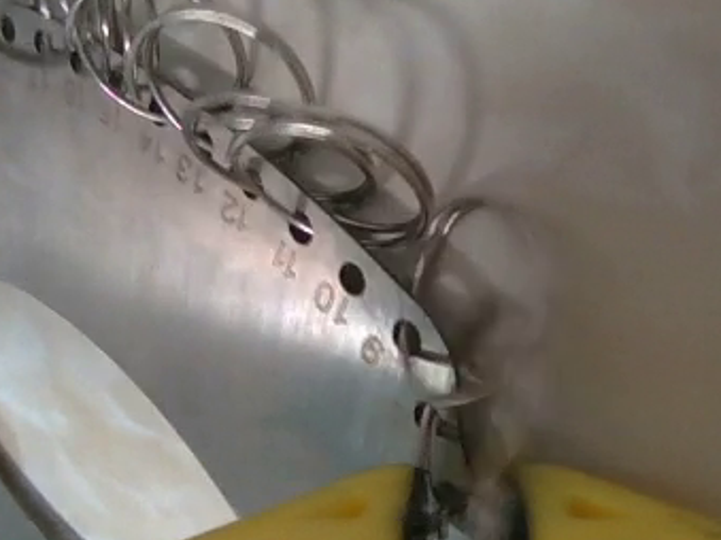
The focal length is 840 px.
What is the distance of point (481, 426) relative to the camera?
0.329ft

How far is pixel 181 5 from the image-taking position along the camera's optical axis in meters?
0.115

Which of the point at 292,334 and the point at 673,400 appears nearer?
the point at 673,400

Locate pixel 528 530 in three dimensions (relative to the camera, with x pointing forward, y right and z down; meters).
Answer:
(0.079, 0.016, 0.024)

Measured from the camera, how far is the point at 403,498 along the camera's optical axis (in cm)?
8.4

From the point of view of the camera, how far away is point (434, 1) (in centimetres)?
8.9

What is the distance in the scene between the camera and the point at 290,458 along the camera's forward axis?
123mm

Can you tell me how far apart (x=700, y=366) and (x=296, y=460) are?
0.202 feet

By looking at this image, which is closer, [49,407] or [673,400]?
[673,400]

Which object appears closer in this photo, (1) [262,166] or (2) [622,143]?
(2) [622,143]

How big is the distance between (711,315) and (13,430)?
0.146m

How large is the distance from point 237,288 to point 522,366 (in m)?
0.044

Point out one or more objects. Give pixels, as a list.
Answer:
- keyring (107, 245)

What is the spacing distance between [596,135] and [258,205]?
48 millimetres

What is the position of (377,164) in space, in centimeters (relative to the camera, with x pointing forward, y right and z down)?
(10.0, 0.2, -1.3)

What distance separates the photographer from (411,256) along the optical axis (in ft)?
0.330

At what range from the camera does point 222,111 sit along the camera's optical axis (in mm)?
114

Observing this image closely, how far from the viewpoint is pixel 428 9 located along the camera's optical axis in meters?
0.090
